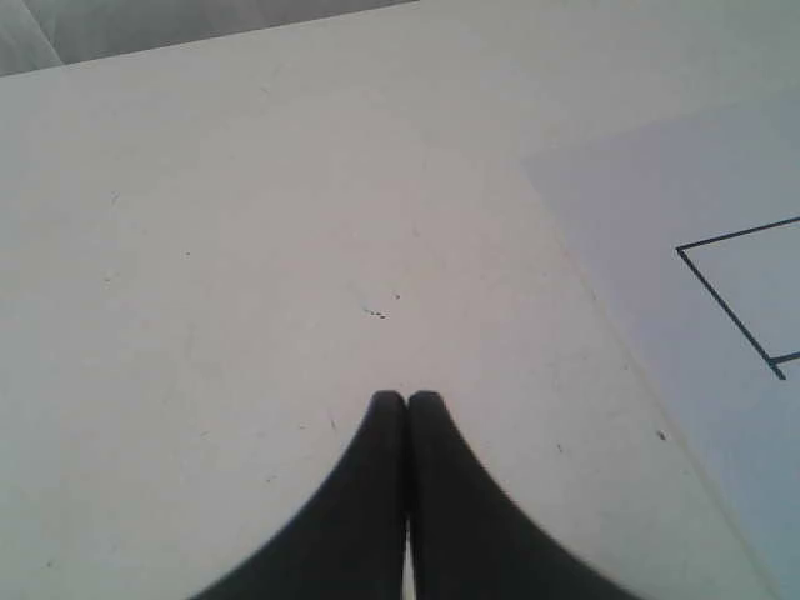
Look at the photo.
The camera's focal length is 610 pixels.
How far does the hand need to go straight ahead to be even with the square (cm)?
Approx. 17.3cm.
Which direction, left or right, aligns the end effector with the square?
I'd say right.
